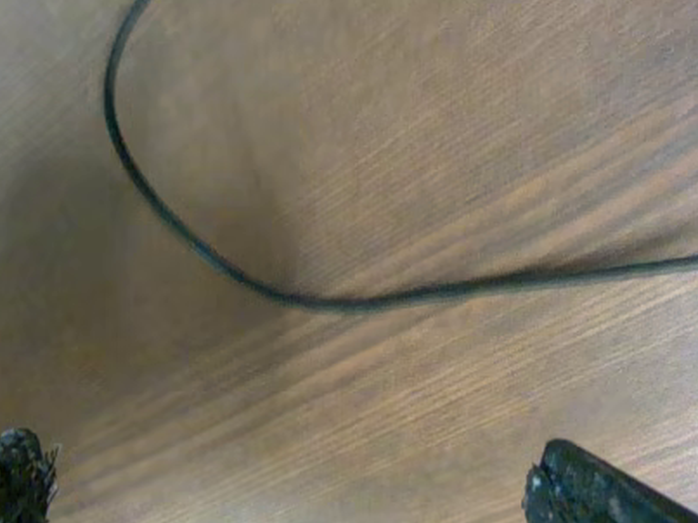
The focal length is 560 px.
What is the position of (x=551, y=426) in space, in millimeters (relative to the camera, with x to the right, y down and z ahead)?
(71, 59, 207)

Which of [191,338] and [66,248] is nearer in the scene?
[191,338]

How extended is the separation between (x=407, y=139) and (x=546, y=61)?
2.15 inches

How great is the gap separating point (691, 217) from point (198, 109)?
194 millimetres

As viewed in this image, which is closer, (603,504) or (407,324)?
(603,504)

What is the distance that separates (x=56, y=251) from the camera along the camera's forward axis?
0.899 ft

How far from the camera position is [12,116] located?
0.281 meters

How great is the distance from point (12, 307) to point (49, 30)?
0.146 meters

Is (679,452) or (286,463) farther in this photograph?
(286,463)

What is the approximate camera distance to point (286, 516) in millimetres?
239

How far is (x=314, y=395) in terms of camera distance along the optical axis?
0.234 meters

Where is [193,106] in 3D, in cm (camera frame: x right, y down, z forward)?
(-7.1, -7.0, 24.8)

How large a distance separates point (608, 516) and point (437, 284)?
14.3 centimetres

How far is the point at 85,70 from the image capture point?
0.872ft

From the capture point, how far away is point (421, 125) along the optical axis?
21.8 cm

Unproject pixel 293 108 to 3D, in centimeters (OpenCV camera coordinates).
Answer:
(-2.4, -6.4, 23.3)

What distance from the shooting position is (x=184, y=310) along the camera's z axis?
251 mm

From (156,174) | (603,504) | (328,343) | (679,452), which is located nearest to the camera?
(603,504)

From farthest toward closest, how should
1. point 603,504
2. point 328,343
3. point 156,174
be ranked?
point 156,174, point 328,343, point 603,504

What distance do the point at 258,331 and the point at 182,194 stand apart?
0.235ft

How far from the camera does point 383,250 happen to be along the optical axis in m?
0.223

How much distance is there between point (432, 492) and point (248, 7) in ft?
0.699

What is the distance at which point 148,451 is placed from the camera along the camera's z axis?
0.260m
